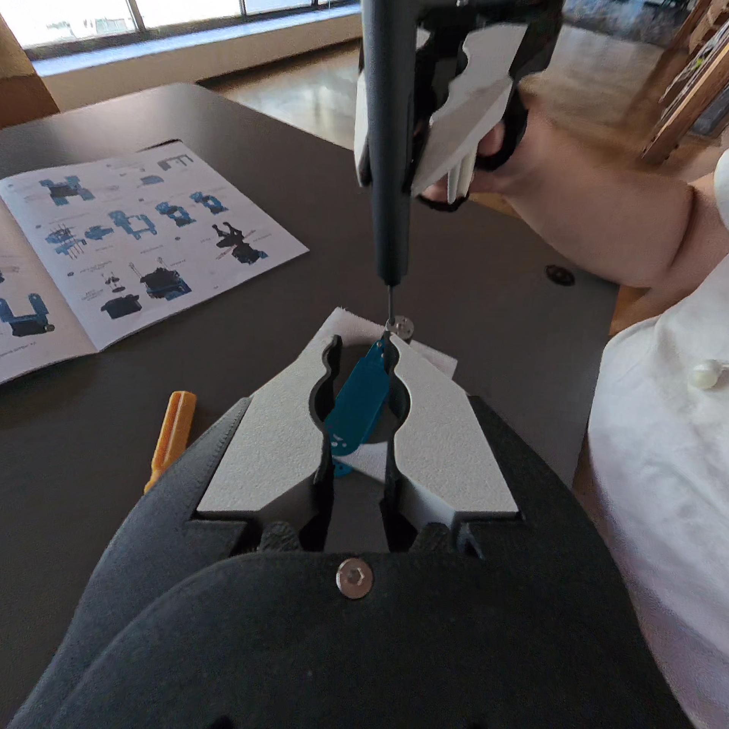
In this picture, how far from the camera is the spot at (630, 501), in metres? 0.212 m, roughly.
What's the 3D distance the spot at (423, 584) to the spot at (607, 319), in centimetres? Approximately 37.2 cm.
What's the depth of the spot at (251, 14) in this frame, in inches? Roughly 130.2 in.
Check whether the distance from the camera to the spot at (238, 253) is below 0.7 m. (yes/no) yes
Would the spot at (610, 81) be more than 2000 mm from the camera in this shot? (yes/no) yes
